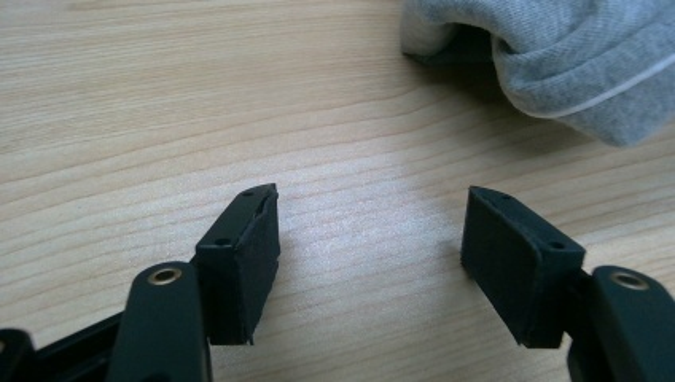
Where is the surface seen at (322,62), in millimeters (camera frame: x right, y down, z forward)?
(-7, -57, 153)

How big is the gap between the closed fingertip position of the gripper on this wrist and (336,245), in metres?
0.01

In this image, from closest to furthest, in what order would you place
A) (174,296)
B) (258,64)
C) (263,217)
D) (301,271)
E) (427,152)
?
(174,296) → (263,217) → (301,271) → (427,152) → (258,64)

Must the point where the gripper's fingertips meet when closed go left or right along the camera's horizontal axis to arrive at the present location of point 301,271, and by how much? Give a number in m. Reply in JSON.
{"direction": "left", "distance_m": 0.021}

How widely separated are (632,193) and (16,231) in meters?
0.21

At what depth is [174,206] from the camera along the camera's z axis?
0.384 feet

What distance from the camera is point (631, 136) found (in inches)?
3.55

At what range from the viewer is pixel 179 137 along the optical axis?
5.20 inches

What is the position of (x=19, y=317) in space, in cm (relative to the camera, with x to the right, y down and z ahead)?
(-9.2, 3.6, 9.9)

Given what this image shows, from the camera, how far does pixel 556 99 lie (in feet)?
0.29

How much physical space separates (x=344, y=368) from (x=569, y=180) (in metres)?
0.10

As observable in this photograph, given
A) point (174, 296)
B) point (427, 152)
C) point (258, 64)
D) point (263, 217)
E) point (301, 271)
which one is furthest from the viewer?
point (258, 64)

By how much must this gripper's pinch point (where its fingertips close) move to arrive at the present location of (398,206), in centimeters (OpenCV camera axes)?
(1.1, -0.2, 0.3)

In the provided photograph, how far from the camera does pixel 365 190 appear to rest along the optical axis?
12.0 centimetres

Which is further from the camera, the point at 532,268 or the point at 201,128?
the point at 201,128

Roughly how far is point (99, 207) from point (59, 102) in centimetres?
5.9

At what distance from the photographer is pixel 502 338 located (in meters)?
0.10

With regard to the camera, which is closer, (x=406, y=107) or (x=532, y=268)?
(x=532, y=268)

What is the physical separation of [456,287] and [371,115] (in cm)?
7.1

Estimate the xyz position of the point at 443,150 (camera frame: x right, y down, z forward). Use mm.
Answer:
(39, -15, 128)

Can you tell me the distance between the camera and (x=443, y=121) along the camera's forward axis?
136mm

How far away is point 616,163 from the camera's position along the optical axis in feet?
0.41

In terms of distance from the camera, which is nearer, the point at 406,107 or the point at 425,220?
the point at 425,220

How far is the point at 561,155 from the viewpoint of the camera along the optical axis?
0.418ft

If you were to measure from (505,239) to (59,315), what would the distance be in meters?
0.12

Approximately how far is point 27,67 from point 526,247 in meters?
0.20

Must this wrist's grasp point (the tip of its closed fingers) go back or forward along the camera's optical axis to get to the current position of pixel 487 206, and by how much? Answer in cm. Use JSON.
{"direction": "back", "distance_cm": 3.3}
